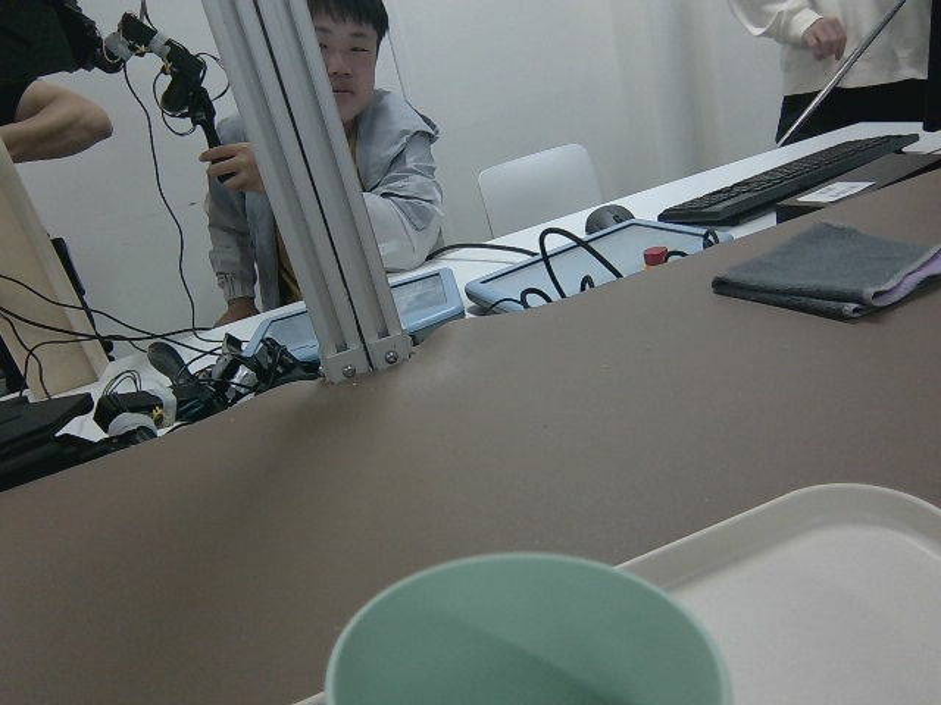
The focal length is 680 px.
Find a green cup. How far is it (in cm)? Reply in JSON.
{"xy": [505, 627], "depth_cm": 18.7}
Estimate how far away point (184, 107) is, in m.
1.059
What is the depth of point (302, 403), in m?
0.502
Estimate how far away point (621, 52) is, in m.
2.483
